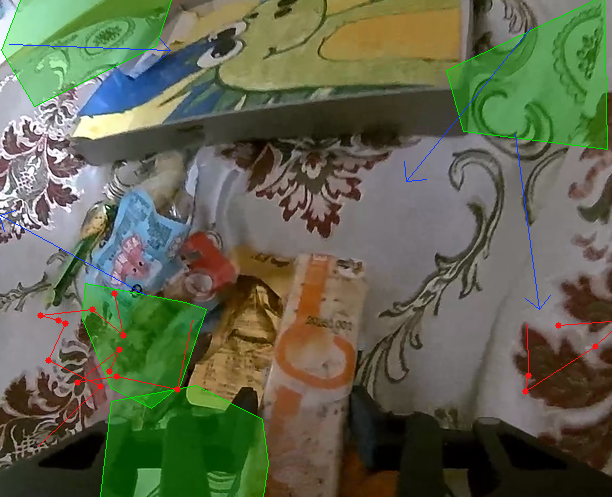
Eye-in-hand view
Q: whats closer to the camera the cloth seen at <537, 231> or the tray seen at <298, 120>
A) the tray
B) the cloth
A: B
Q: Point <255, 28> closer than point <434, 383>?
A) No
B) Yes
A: A
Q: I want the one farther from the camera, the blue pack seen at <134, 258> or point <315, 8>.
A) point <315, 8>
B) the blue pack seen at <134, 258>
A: A
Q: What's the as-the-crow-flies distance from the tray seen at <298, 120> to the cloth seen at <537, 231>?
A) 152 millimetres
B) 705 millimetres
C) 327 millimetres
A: A
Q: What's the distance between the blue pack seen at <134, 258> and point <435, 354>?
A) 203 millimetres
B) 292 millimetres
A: A
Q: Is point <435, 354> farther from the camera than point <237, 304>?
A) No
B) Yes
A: A
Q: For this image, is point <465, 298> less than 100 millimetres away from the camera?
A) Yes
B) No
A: B
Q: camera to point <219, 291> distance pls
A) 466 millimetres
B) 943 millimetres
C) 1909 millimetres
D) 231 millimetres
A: D
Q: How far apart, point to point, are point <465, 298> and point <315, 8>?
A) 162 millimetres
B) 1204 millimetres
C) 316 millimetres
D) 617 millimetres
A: C
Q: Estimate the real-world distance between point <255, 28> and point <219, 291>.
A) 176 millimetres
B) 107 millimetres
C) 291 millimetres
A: C
